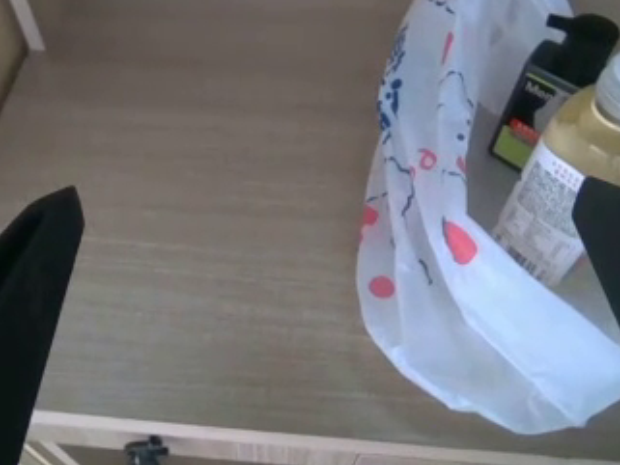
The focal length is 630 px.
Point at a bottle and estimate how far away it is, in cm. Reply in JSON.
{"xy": [564, 64], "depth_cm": 42.2}
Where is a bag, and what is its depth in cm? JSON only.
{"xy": [491, 344], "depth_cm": 38.7}
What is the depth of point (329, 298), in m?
0.445
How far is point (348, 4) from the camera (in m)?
0.624
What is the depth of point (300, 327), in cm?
43.2
